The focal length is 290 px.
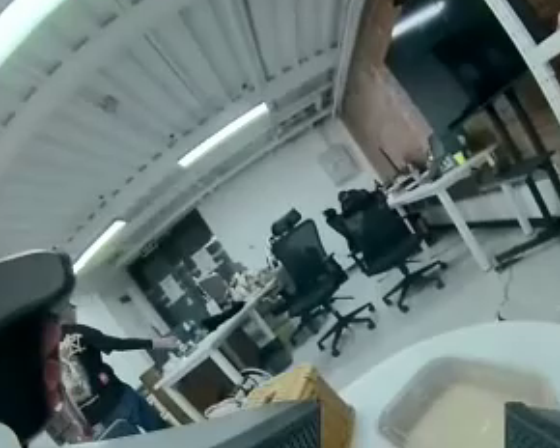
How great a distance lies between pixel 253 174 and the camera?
5.074 meters

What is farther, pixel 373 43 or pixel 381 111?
pixel 381 111

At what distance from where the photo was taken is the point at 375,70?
117.02 inches

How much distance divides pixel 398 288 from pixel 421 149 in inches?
63.86

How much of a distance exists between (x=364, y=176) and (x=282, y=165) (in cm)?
134.2

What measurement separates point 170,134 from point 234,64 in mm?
1110

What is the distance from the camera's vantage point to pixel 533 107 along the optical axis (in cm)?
123.9

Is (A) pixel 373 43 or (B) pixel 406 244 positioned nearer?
(B) pixel 406 244

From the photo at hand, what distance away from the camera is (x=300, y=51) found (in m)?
3.470

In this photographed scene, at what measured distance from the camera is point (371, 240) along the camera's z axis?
252.5 centimetres

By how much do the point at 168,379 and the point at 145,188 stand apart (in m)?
2.555

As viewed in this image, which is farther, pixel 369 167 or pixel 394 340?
pixel 369 167

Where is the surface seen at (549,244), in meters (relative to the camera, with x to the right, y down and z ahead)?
(1.645, 0.083, 1.304)

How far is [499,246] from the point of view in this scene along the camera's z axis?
6.043 ft

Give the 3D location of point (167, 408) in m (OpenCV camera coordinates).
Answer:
(-0.976, 1.360, 2.146)

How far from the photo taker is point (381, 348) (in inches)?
70.54

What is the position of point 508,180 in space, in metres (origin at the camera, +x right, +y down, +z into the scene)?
(1.077, -0.254, 1.132)

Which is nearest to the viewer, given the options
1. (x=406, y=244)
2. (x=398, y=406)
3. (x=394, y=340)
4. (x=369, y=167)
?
(x=398, y=406)

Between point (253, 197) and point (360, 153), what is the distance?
185.9 cm

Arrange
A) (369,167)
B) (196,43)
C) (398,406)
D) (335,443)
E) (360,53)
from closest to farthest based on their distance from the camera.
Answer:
(398,406)
(335,443)
(196,43)
(360,53)
(369,167)

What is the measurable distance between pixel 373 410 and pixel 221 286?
11.544 feet

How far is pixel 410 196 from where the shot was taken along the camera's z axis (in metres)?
2.265

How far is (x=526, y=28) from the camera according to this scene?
0.668 m
